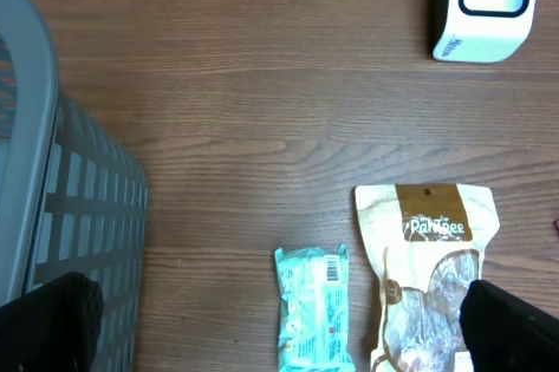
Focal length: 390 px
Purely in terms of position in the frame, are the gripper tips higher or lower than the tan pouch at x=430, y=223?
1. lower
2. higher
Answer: 1
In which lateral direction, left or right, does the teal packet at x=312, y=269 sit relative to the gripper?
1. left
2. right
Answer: 2
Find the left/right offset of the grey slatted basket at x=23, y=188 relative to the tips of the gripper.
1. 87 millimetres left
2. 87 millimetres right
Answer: 1
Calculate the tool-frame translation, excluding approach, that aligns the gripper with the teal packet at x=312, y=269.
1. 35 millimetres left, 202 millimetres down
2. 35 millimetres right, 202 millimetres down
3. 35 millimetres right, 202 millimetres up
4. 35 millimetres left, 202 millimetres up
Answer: 2
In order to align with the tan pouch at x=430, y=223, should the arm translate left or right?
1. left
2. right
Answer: 2
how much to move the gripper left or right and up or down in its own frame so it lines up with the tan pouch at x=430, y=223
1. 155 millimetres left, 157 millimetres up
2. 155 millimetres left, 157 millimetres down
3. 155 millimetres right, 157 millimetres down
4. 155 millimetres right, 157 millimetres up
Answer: 3
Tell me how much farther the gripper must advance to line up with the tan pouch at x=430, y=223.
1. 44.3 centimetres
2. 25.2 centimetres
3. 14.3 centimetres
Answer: 2
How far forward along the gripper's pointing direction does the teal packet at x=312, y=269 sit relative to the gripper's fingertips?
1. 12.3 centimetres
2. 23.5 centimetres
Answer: 2
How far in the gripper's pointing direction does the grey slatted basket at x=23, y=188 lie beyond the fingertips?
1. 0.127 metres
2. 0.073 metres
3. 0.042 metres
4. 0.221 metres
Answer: 3
